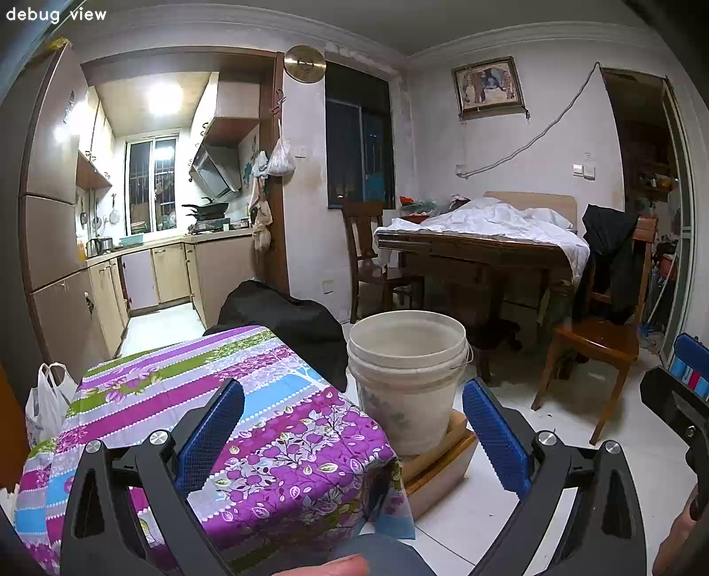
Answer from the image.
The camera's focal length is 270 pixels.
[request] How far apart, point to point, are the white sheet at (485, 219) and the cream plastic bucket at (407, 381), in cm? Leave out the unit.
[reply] 107.9
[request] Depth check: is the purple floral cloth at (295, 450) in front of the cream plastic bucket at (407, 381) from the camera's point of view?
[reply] yes
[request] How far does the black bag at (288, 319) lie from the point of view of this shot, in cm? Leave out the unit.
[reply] 140.8
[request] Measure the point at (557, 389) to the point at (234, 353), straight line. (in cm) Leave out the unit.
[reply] 143.9
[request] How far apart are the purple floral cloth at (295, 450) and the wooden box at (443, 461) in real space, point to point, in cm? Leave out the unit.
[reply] 42.4
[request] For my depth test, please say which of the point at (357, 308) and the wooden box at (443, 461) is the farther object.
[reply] point at (357, 308)
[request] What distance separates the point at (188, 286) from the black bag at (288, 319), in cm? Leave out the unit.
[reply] 216.1
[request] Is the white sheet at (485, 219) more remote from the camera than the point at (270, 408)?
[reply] yes
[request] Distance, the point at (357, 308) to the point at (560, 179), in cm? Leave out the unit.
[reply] 178.9
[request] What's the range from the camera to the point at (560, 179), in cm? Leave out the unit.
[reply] 127.3
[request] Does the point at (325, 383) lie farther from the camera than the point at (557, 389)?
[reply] no
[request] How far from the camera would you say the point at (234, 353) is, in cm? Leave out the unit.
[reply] 58.5
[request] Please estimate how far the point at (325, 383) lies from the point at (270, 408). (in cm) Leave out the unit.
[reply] 11.6
